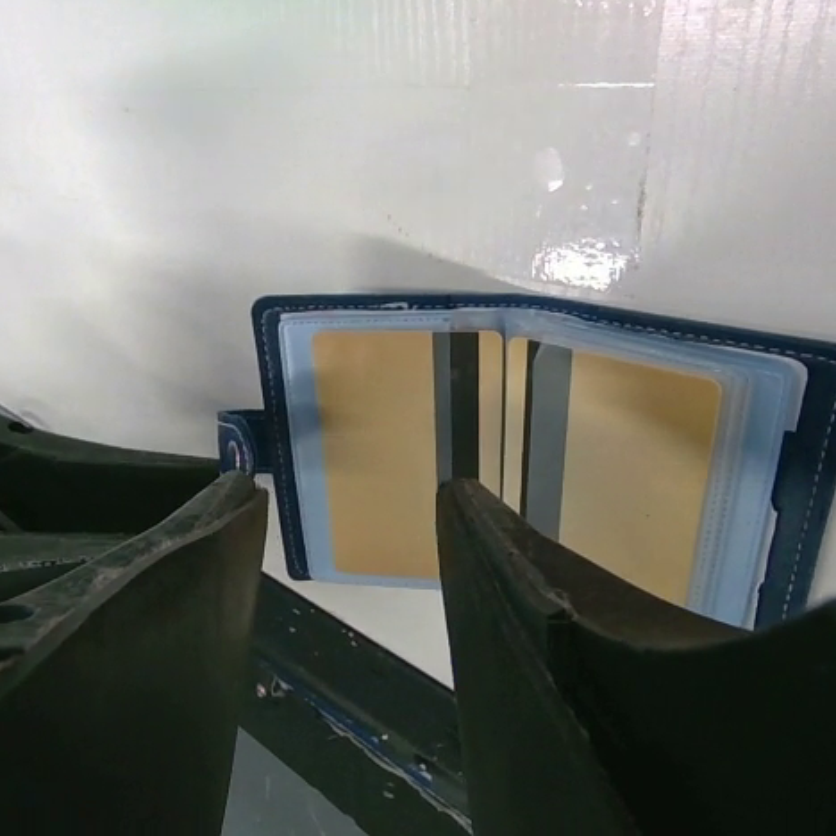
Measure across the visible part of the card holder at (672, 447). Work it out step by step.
True span ≈ 16.1 cm
Edges: (221, 416), (834, 482)
Span in the image = √((834 - 221)² + (482 - 416)²) = 617 px
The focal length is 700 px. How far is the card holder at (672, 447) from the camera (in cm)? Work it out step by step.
Distance from the camera = focal length × true span / span in the image = 700 × 16.1 / 617 = 18.3 cm
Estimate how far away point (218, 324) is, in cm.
28.6
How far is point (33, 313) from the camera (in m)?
0.416
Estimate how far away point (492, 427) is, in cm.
19.5
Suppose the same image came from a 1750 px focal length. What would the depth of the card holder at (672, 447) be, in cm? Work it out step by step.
Distance from the camera = focal length × true span / span in the image = 1750 × 16.1 / 617 = 45.7 cm
